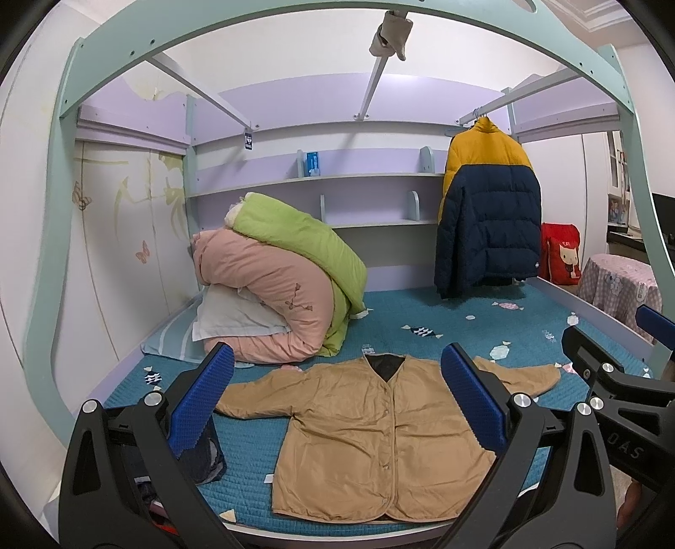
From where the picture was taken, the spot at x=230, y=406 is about 24.9 in away.
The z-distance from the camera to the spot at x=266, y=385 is 28.3 in.
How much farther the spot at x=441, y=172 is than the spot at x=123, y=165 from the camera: 19.5 in.
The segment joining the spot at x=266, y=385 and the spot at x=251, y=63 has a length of 62.6 in.
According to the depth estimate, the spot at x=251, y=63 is 42.9 in from the camera.
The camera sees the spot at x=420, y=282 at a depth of 58.0 in.
